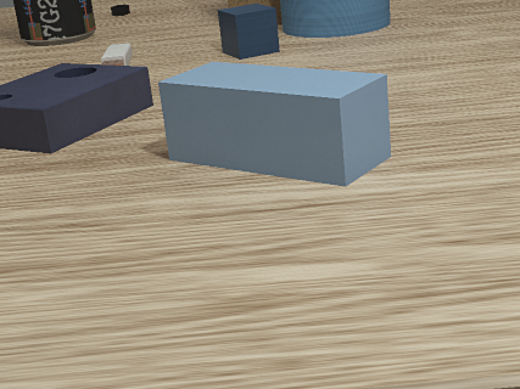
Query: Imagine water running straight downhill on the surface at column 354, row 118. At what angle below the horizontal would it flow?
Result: 90 deg
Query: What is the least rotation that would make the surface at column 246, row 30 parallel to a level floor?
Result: 90 deg
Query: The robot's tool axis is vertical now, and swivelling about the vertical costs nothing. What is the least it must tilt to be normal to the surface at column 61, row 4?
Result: 90 deg
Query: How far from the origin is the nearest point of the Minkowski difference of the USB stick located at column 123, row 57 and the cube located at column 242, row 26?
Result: 2.2 in
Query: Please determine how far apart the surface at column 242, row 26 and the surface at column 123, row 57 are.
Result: 2.9 in
